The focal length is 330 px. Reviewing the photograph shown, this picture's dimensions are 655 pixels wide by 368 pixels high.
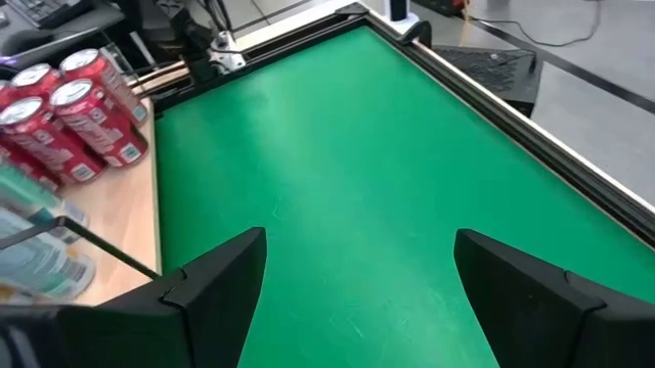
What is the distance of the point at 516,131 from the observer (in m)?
0.460

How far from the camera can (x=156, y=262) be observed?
1.276ft

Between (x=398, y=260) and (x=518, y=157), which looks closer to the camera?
(x=398, y=260)

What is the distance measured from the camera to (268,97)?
2.073 ft

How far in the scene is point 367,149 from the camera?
19.81 inches

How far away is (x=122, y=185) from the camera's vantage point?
48.1cm

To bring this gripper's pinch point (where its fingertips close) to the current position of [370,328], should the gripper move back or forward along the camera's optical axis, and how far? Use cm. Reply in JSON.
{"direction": "forward", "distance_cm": 22.9}

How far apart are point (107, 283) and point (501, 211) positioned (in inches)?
18.60

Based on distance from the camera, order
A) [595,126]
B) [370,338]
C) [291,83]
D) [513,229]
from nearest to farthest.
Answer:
1. [370,338]
2. [513,229]
3. [291,83]
4. [595,126]

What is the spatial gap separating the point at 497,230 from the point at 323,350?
0.769ft

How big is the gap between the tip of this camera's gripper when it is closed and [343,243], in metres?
0.304

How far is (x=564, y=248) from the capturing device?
351 millimetres

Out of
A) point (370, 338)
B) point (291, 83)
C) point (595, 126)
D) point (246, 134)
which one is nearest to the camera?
point (370, 338)

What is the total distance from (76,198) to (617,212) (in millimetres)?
702

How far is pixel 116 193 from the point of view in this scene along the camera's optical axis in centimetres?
47.2

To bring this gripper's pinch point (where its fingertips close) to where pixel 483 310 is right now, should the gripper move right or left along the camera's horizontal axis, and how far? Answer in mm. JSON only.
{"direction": "right", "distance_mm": 31}

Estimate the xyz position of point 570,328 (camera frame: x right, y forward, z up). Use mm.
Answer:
(45, 61, -27)

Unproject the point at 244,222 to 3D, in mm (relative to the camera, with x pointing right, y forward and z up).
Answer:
(-121, 458, -51)

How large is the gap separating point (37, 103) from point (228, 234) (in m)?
0.295

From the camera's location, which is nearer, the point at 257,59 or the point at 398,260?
the point at 398,260

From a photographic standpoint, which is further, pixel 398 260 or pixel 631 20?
pixel 631 20

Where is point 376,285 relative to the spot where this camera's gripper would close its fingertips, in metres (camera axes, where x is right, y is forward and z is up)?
(0.038, 0.256, -0.092)

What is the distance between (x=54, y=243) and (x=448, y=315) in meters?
0.416

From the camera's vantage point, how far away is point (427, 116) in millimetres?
526

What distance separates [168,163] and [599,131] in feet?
5.758

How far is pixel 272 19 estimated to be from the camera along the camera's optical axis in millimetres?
2802

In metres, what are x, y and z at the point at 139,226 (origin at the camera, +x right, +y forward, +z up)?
(-0.249, 0.426, -0.053)
